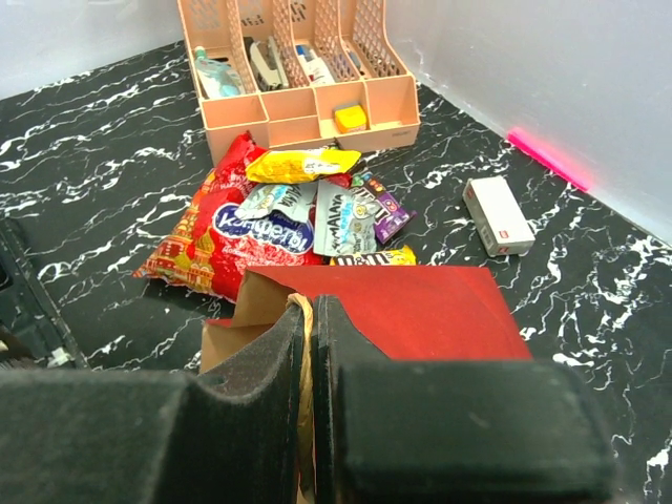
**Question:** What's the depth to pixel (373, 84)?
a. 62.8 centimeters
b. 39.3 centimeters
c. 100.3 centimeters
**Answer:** a. 62.8 centimeters

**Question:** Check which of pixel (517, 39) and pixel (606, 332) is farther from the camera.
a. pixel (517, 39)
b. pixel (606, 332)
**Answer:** a. pixel (517, 39)

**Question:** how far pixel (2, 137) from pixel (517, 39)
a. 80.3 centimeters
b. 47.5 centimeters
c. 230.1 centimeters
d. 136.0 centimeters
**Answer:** a. 80.3 centimeters

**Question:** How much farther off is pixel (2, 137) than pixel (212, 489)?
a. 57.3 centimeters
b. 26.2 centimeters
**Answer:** a. 57.3 centimeters

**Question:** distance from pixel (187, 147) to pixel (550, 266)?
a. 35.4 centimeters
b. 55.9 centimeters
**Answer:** b. 55.9 centimeters

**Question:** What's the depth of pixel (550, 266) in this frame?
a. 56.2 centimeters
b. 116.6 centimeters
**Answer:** a. 56.2 centimeters

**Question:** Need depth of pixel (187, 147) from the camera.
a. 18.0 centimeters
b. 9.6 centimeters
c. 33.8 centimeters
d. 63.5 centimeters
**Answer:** d. 63.5 centimeters

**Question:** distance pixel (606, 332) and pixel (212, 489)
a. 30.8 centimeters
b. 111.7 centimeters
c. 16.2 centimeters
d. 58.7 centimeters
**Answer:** d. 58.7 centimeters

